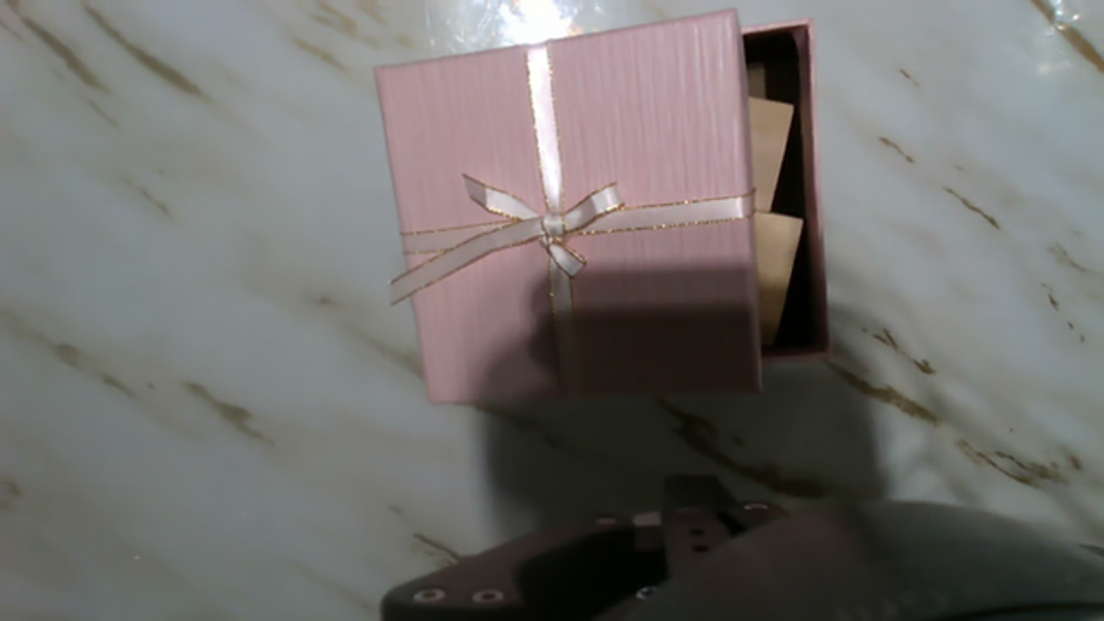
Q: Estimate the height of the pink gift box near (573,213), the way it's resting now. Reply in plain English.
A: In this pose, the height of the pink gift box near (573,213) is 9.9 cm.
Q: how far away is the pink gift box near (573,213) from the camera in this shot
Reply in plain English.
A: As far as I can tell, the pink gift box near (573,213) is 31.7 cm from the camera.
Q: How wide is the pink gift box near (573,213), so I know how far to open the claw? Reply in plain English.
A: To fit around the pink gift box near (573,213), the fingers should spread 14.7 cm.
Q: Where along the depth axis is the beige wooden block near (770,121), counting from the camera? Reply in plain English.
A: The beige wooden block near (770,121) has a depth from the camera of 35.2 cm.
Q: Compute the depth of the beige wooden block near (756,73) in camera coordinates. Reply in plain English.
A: Measured from the camera, the beige wooden block near (756,73) is 39.4 cm away.
